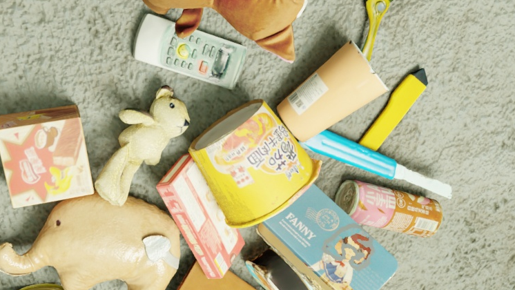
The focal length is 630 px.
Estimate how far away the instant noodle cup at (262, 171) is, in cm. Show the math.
Edges: (216, 121), (284, 209)
Actual size parallel to the image plane ≈ 13.7 cm
Size in pixels = √((284 − 216)² + (209 − 121)²) = 111 px
Depth = focal length × actual size ÷ size in pixels = 630 × 13.7 ÷ 111 = 77.8 cm
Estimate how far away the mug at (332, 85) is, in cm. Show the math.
Edges: (285, 126), (370, 64)
Actual size parallel to the image plane ≈ 13.0 cm
Size in pixels = √((370 − 285)² + (126 − 64)²) = 105 px
Depth = focal length × actual size ÷ size in pixels = 630 × 13.0 ÷ 105 = 78.0 cm
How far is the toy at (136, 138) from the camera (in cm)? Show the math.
Edges: (174, 95), (95, 189)
Actual size parallel to the image plane ≈ 14.6 cm
Size in pixels = √((174 − 95)² + (189 − 95)²) = 123 px
Depth = focal length × actual size ÷ size in pixels = 630 × 14.6 ÷ 123 = 74.8 cm
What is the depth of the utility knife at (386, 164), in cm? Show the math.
Edges: (311, 137), (452, 189)
Actual size parallel to the image plane ≈ 20.4 cm
Size in pixels = √((452 − 311)² + (189 − 137)²) = 150 px
Depth = focal length × actual size ÷ size in pixels = 630 × 20.4 ÷ 150 = 85.7 cm
